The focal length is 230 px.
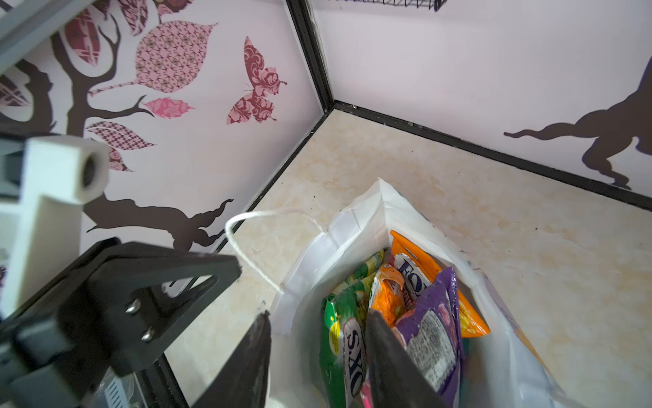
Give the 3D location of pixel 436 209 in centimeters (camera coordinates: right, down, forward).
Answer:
(23.7, 3.0, 45.3)

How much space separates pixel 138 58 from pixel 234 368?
474 mm

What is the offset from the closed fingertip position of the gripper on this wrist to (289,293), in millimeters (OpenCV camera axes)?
(-25, 37, 119)

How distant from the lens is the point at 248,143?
58.9 centimetres

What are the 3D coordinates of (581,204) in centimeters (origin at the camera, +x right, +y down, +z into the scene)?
(44.6, 1.7, 38.4)

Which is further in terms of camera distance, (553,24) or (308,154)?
(308,154)

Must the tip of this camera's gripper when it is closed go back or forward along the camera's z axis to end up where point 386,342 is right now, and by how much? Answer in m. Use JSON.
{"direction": "back", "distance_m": 0.021}

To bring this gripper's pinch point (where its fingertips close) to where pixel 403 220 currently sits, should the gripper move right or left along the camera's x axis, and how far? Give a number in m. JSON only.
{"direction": "right", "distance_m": 0.098}

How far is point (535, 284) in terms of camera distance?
1.160ft

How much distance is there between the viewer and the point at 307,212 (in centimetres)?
54.4

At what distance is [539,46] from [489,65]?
6.5cm

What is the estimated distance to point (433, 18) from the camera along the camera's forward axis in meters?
0.397

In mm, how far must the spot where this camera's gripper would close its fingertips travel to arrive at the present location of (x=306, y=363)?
180

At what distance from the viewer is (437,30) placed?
0.407 meters

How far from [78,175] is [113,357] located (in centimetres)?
10.7

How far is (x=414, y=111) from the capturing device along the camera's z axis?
1.838 ft

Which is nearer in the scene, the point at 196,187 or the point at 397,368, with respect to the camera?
the point at 397,368

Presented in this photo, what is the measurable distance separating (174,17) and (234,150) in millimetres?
257

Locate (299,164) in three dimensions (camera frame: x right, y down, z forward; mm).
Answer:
(-48, -75, 625)

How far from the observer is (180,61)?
41.3cm

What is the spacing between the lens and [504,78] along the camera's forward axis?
1.296 feet

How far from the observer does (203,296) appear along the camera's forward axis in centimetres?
16.2

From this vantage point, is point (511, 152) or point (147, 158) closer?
point (147, 158)

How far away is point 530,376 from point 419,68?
489 millimetres

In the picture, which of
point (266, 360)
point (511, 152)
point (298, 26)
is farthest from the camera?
point (298, 26)

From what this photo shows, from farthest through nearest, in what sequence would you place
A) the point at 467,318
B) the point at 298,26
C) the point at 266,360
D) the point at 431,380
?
the point at 298,26 > the point at 467,318 > the point at 431,380 > the point at 266,360

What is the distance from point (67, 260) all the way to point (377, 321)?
0.626 ft
